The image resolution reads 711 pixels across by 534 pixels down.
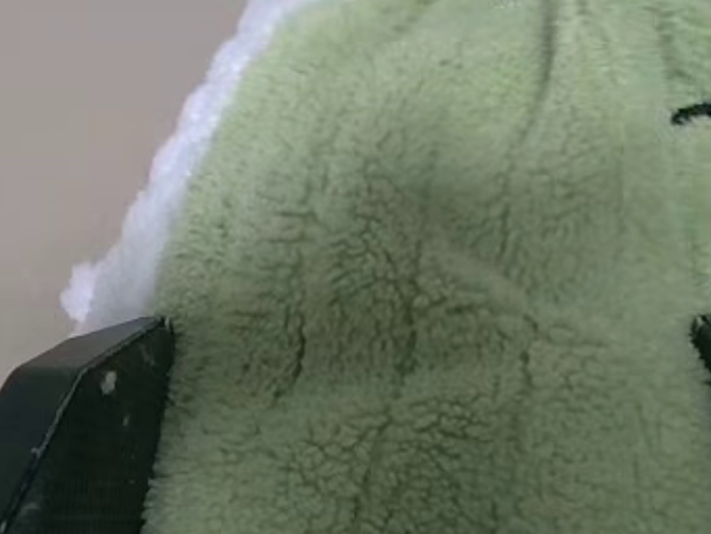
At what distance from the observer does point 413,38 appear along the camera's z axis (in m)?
0.116

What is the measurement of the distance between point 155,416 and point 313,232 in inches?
1.13

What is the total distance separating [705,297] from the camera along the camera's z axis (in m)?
0.098

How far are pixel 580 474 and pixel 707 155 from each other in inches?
1.83

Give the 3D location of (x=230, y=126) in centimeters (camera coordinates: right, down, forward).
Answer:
(-1.7, -1.9, 11.0)

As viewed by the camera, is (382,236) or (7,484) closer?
(7,484)

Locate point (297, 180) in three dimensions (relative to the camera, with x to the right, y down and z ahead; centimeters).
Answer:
(-0.7, -1.1, 10.5)

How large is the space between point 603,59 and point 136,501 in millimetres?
80

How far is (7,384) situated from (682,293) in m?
0.075

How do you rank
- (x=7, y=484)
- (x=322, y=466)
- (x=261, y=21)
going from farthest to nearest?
(x=261, y=21) → (x=322, y=466) → (x=7, y=484)

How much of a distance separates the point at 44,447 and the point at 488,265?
0.054 meters

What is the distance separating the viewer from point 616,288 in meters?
0.097

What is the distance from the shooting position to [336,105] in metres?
0.110

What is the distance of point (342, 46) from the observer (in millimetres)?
116

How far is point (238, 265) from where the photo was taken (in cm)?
10.1

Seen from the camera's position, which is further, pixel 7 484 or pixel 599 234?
pixel 599 234

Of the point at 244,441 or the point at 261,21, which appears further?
the point at 261,21

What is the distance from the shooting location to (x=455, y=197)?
0.102 meters

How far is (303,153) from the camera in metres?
0.107

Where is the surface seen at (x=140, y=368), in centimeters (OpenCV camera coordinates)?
(-2.4, 1.1, 9.0)

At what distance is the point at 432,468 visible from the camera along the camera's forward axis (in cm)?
8.6

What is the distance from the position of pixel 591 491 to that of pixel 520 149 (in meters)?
0.043

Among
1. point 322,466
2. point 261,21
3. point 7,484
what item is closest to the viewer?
point 7,484
